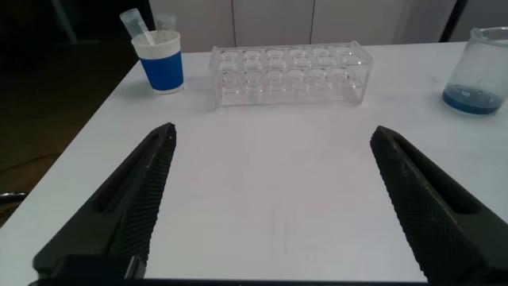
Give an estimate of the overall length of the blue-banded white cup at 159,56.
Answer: 106 millimeters.
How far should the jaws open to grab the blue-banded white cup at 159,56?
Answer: 63 millimeters.
